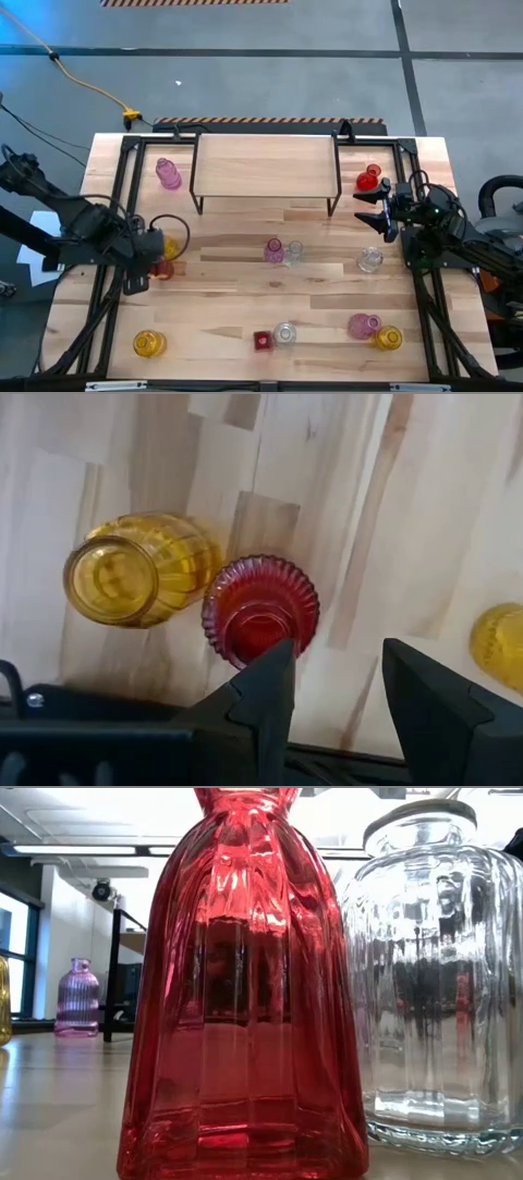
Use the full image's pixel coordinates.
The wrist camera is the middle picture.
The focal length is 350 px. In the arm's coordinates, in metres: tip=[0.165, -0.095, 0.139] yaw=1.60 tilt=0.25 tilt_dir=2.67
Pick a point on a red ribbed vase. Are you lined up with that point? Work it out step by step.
Red ribbed vase: pixel (261, 606)
Going straight down, the gripper lands at: (300, 591)
Offset right in the picture ≈ -0.027 m
Offset up in the picture ≈ 0.010 m (as if seen from straight overhead; perspective puts the point's pixel below the landing spot)
Picture right, in the arm's axes = (cos(yaw), sin(yaw)) = (cos(1.60), sin(1.60)) = (-0.029, 1.000)
Picture up, in the arm's axes = (-sin(yaw), cos(yaw)) = (-1.000, -0.029)
Move = offset right × picture right + offset up × picture up = -0.027 × (-0.029, 1.000) + 0.010 × (-1.000, -0.029) = (-0.009, -0.027) m
New position = tip + move = (0.165, -0.095) + (-0.009, -0.027) = (0.156, -0.122) m
Length of the move = √((-0.009)² + (-0.027)²) = 0.028 m
Lined up (within 0.02 m)? 0.028 ≥ 0.02, so no
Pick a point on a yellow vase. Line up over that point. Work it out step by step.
Yellow vase: pixel (137, 570)
Going straight down, the gripper lands at: (300, 591)
Offset right in the picture ≈ -0.078 m
Offset up in the picture ≈ 0.024 m
Picture right, in the arm's axes = (cos(yaw), sin(yaw)) = (cos(1.60), sin(1.60)) = (-0.029, 1.000)
Picture up, in the arm's axes = (-sin(yaw), cos(yaw)) = (-1.000, -0.029)
Move = offset right × picture right + offset up × picture up = -0.078 × (-0.029, 1.000) + 0.024 × (-1.000, -0.029) = (-0.022, -0.079) m
New position = tip + move = (0.165, -0.095) + (-0.022, -0.079) = (0.143, -0.174) m
Length of the move = √((-0.022)² + (-0.079)²) = 0.082 m
Already lined up (within 0.02 m)? 0.082 ≥ 0.02, so no
